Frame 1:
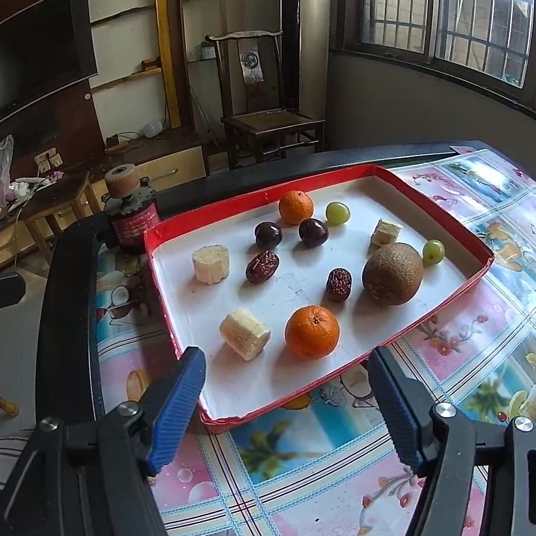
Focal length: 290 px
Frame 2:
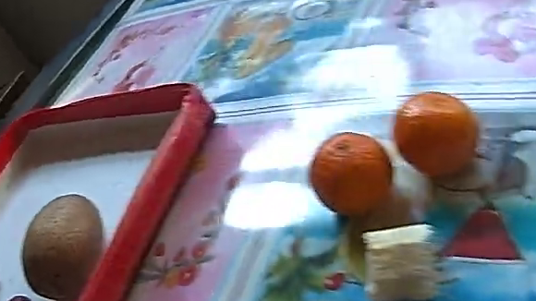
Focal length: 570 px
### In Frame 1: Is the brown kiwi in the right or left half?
Right.

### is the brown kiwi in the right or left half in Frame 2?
Left.

